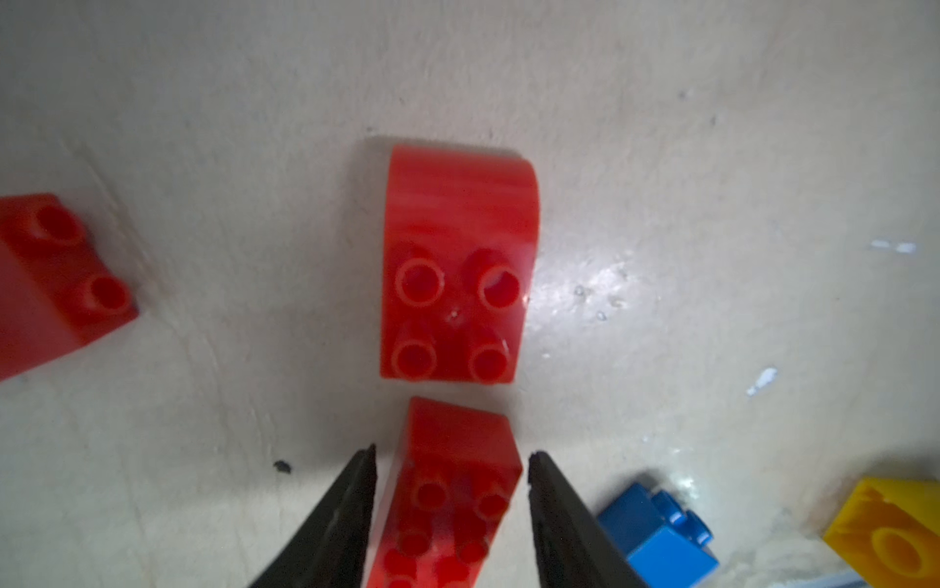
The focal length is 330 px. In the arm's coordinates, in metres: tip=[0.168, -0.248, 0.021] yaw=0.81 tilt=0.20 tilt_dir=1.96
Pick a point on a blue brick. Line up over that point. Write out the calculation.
Blue brick: pixel (661, 535)
Going straight down, the gripper lands at: (451, 475)
Offset right in the image: about 0.067 m
Offset up in the image: about -0.026 m
Image right, in the arm's axes = (cos(yaw), sin(yaw)) = (cos(0.81), sin(0.81)) = (0.689, 0.724)
Image up, in the arm's axes = (-sin(yaw), cos(yaw)) = (-0.724, 0.689)
Move = offset right * image right + offset up * image up = 0.067 * (0.689, 0.724) + (-0.026) * (-0.724, 0.689) = (0.065, 0.031) m
New position = tip + move = (0.168, -0.248) + (0.065, 0.031) = (0.233, -0.217) m
Distance to move = sqrt(0.065^2 + 0.031^2) = 0.072 m
Lined up before the move (within 0.02 m)? 0.072 >= 0.02, so no
